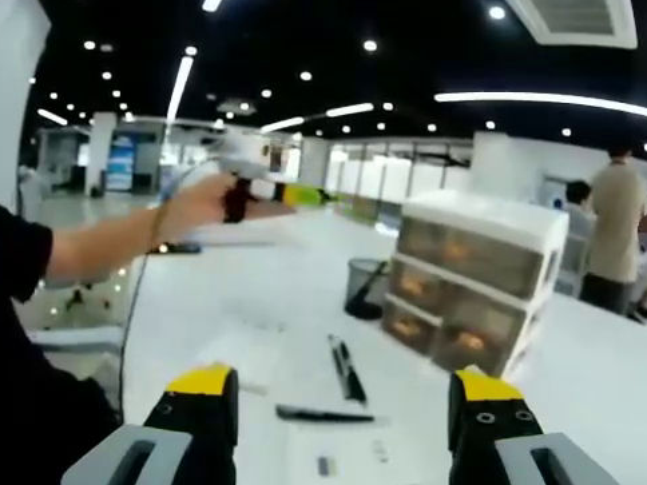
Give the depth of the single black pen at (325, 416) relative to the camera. 25.7 cm
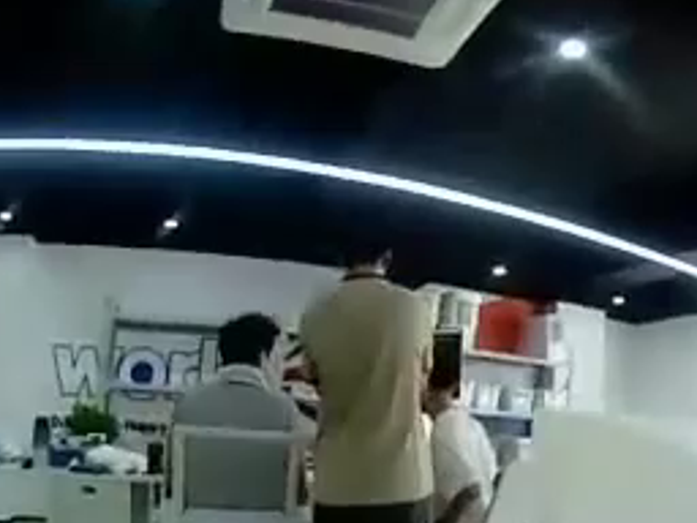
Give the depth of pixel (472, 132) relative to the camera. 352.4 cm
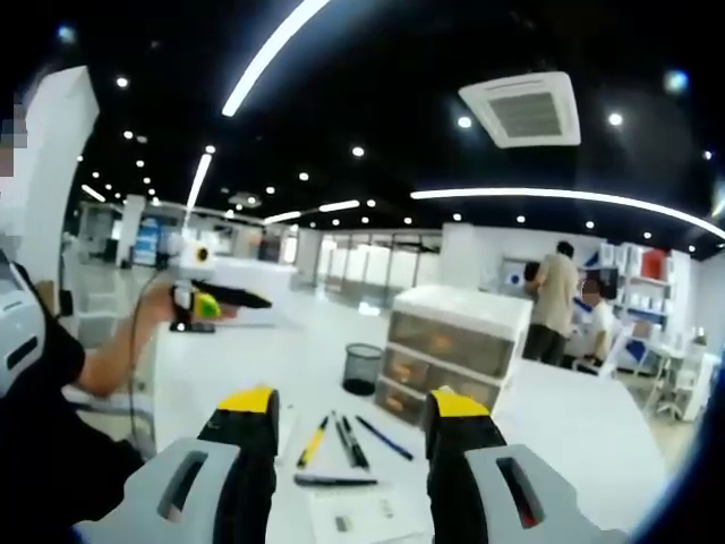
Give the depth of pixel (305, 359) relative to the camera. 62.1 cm
